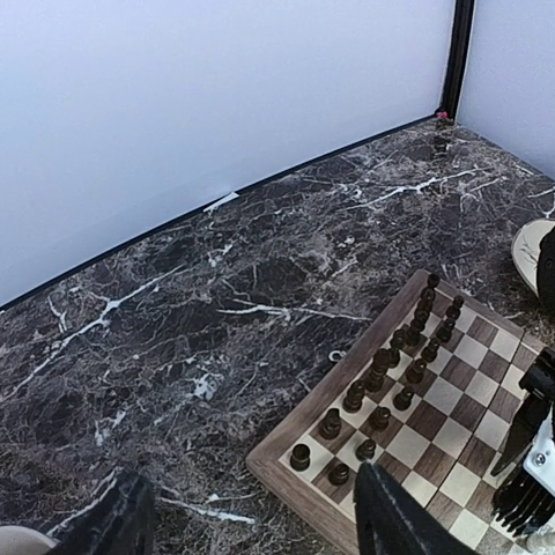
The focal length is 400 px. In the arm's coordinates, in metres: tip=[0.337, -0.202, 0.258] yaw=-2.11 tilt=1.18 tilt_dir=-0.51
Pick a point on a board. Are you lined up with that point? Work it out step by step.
Board: pixel (438, 445)
Going straight down, the gripper lands at: (272, 553)
Error right in the image ≈ 0.145 m
Error up in the image ≈ 0.073 m
Image right, in the arm's axes = (cos(yaw), sin(yaw)) = (cos(-2.11), sin(-2.11)) = (-0.513, -0.858)
Image up, in the arm's axes = (-sin(yaw), cos(yaw)) = (0.858, -0.513)
Move = error right * image right + error up * image up = 0.145 * (-0.513, -0.858) + 0.073 * (0.858, -0.513) = (-0.012, -0.162) m
New position = tip + move = (0.337, -0.202) + (-0.012, -0.162) = (0.325, -0.364) m
Length of the move = sqrt((-0.012)^2 + (-0.162)^2) = 0.162 m
Lined up (within 0.02 m)? 0.162 >= 0.02, so no
